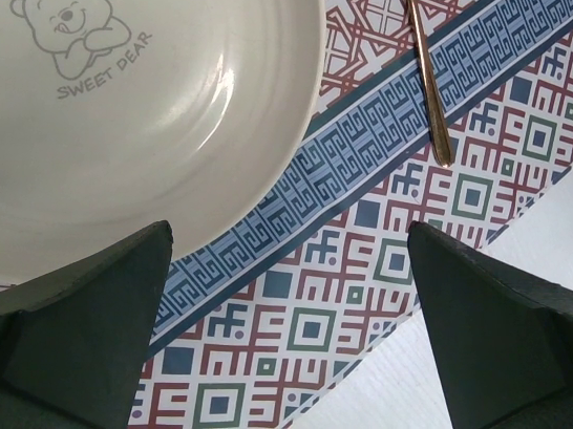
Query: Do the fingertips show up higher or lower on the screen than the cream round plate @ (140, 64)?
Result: lower
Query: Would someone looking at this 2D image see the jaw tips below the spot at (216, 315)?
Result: no
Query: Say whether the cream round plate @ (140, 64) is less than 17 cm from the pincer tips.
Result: yes
